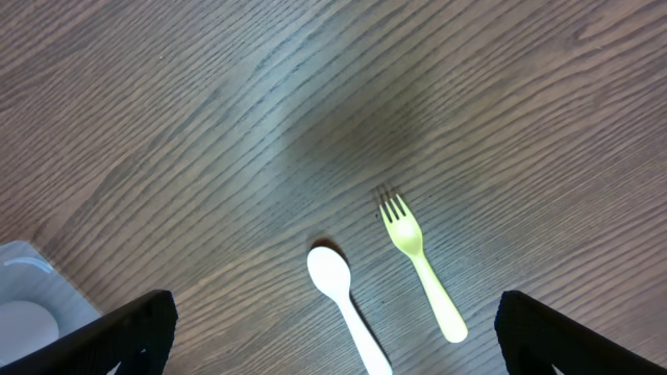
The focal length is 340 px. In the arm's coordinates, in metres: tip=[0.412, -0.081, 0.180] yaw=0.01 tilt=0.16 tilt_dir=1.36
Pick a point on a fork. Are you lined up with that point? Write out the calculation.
Fork: pixel (403, 229)
Spot straight below the gripper: (323, 167)
Error right in the image ≈ 0.065 m
Error up in the image ≈ -0.052 m
Image right, in the arm's axes = (cos(yaw), sin(yaw)) = (cos(0.01), sin(0.01)) = (1.000, 0.010)
Image up, in the arm's axes = (-sin(yaw), cos(yaw)) = (-0.010, 1.000)
Move = error right · image right + error up · image up = 0.065 · (1.000, 0.010) + (-0.052) · (-0.010, 1.000) = (0.066, -0.051) m
New position = tip + move = (0.412, -0.081) + (0.066, -0.051) = (0.478, -0.132) m
Length of the move = √(0.066² + (-0.051)²) = 0.083 m
Lined up (within 0.02 m)? 0.083 ≥ 0.02, so no
